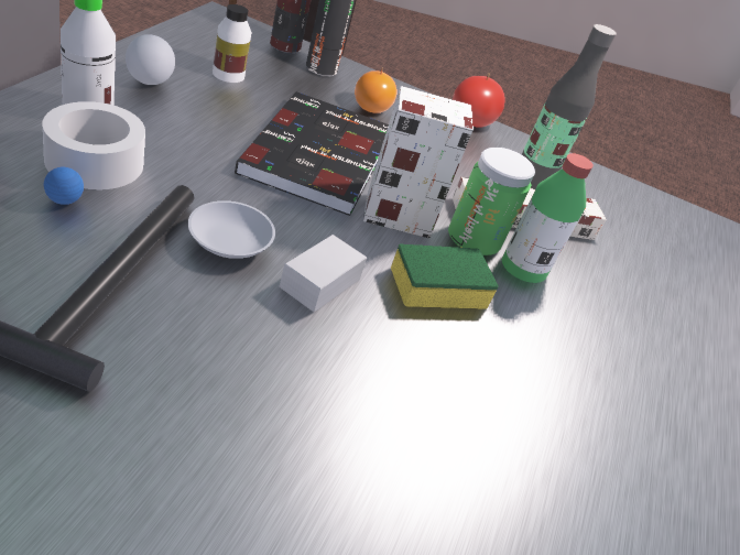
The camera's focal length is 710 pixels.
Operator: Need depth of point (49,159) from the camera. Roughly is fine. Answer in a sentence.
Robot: Judging by eye, point (49,159) is 78 cm from the camera.
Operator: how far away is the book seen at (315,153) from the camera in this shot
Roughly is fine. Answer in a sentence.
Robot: The range from the camera to the book seen at (315,153) is 93 cm.
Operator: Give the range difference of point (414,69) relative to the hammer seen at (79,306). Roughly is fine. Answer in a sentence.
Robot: The depth gap between the hammer seen at (79,306) and the farther point (414,69) is 217 cm.
